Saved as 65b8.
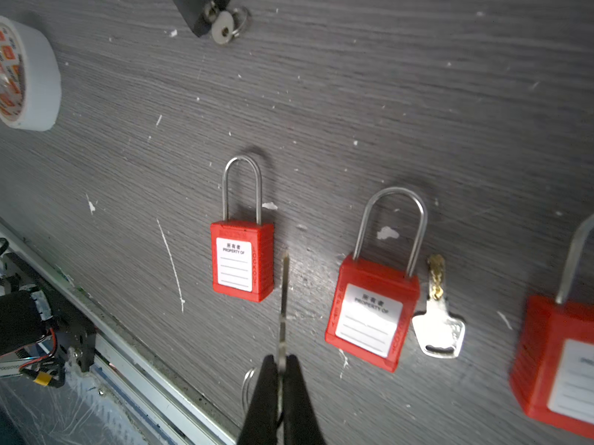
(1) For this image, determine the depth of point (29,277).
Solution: 29.4 cm
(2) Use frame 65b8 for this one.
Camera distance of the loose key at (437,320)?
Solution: 13.6 cm
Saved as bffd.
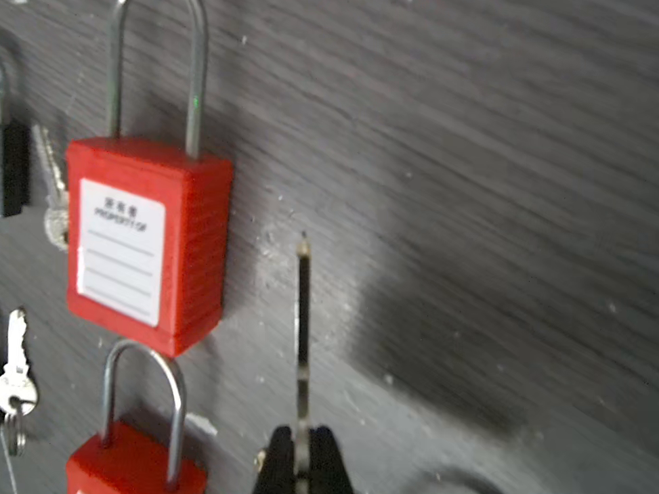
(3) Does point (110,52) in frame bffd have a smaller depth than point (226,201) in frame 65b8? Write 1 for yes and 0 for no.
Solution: 1
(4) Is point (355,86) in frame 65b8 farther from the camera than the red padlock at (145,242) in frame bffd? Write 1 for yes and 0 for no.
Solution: 1
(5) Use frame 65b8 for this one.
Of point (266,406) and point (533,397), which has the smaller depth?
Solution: point (266,406)
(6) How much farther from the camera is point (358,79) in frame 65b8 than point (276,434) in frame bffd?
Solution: 3.9 cm
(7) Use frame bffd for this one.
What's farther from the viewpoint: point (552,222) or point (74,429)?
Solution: point (74,429)
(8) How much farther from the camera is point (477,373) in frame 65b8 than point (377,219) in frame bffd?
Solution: 2.7 cm
